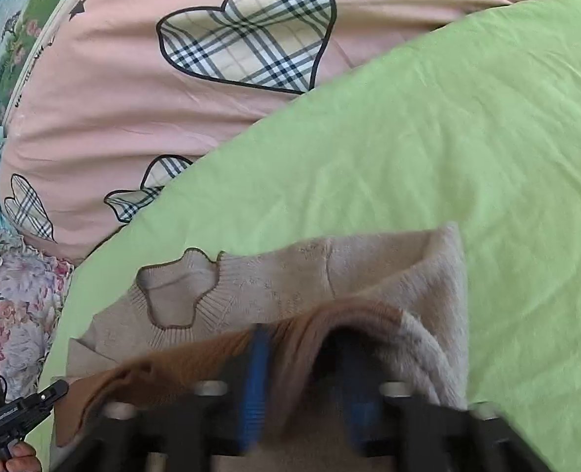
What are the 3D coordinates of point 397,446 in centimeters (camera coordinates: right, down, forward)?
(2.6, 5.1, 5.7)

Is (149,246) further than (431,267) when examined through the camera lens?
Yes

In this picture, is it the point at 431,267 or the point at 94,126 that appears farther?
the point at 94,126

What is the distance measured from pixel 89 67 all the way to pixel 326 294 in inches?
16.38

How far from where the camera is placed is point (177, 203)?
39.1 centimetres

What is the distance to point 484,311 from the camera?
0.391 feet

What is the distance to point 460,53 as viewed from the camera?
223 millimetres

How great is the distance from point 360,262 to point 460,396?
9.9 cm

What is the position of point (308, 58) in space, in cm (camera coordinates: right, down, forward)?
(1.9, -20.8, 31.0)

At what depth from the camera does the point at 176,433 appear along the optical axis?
5.9 centimetres

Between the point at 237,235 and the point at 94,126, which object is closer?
the point at 237,235

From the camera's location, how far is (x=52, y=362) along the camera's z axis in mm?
450

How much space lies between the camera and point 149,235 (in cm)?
40.5

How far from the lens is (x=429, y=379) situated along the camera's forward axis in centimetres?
9.1

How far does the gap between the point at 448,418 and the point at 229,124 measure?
0.385 metres

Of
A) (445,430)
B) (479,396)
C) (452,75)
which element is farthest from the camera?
(452,75)

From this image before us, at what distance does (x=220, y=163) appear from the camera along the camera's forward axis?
365mm

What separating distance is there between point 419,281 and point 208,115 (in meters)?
0.334

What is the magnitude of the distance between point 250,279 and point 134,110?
0.292m

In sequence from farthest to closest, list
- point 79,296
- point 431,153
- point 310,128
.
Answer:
point 79,296 > point 310,128 > point 431,153

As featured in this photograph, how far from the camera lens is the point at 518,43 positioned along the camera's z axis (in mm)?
185

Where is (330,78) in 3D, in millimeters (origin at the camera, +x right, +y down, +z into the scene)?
(45, -184, 317)

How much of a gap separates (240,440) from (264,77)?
35.5 cm
